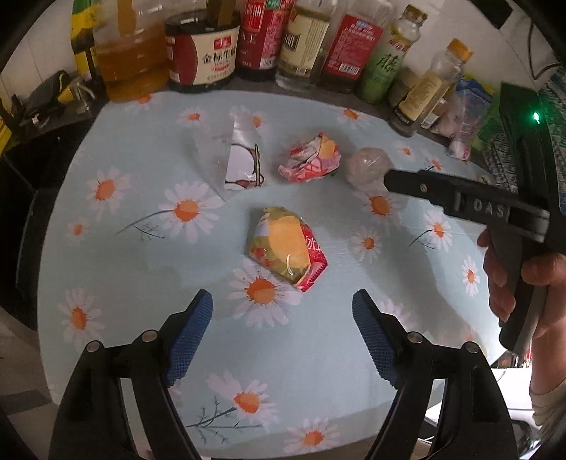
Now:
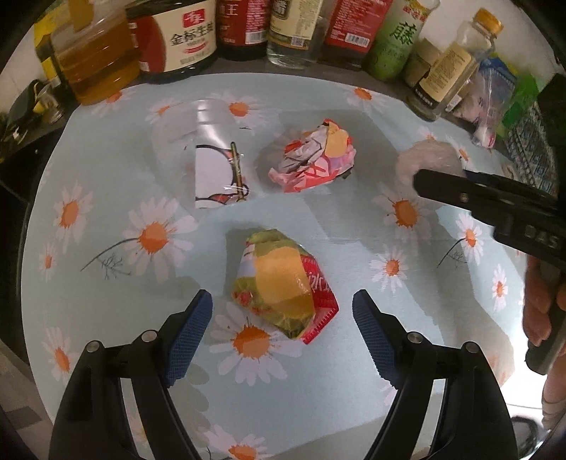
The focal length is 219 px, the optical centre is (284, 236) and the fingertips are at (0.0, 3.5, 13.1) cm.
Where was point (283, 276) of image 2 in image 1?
[288, 236]
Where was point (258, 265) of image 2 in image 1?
[271, 228]
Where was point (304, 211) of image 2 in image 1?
[303, 197]
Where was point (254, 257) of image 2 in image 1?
[268, 221]
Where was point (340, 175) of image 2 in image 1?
[329, 173]
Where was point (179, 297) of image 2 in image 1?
[205, 256]
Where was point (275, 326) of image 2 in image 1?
[280, 275]
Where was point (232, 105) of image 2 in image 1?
[252, 117]
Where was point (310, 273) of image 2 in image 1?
[307, 236]
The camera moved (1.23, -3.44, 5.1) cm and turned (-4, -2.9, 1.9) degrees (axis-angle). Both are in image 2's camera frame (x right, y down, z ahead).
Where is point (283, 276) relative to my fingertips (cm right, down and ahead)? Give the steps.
In image 1: (288, 236)
Lens distortion: small
With the camera's turn undone = (288, 236) rotated by (4, 2.9, -1.9) degrees = (299, 220)
Parallax in y = 220 - 276 = -56 px
Pixels from centre = 220 - 236 = -16 px
Depth = (focal length * move down - pixels from centre * move ahead) / parallax = (219 * (-3.44) - (-16) * 5.1) / (-56) = (-753.36 - (-81.6)) / (-56) = -671.76 / (-56) = 12.0 cm
Right of the camera = (x - centre x) * depth / focal length = (283 - 284) * 12.0 / 219 = -0.1 cm
Down from the camera = (y - centre y) * depth / focal length = (276 - 236) * 12.0 / 219 = 2.2 cm
From the fingertips = (right, down, depth) - fingertips = (-0.1, 2.2, 12.0) - (0.0, 3.5, 13.1) = (-0.1, -1.3, -1.1) cm
Would closing now pinch that exact spot? maybe
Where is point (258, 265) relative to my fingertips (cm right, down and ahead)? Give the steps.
In image 1: (271, 228)
Lens distortion: small
With the camera's turn undone = (271, 228) rotated by (4, 2.9, -1.9) degrees = (282, 213)
Parallax in y = 213 - 265 = -52 px
Pixels from centre = 213 - 236 = -23 px
Depth = (focal length * move down - pixels from centre * move ahead) / parallax = (219 * (-3.44) - (-23) * 5.1) / (-52) = (-753.36 - (-117.3)) / (-52) = -636.06 / (-52) = 12.2 cm
Right of the camera = (x - centre x) * depth / focal length = (258 - 284) * 12.2 / 219 = -1.4 cm
Down from the camera = (y - centre y) * depth / focal length = (265 - 236) * 12.2 / 219 = 1.6 cm
From the fingertips = (right, down, depth) - fingertips = (-1.4, 1.6, 12.2) - (0.0, 3.5, 13.1) = (-1.4, -1.9, -0.9) cm
Would closing now pinch that exact spot? no
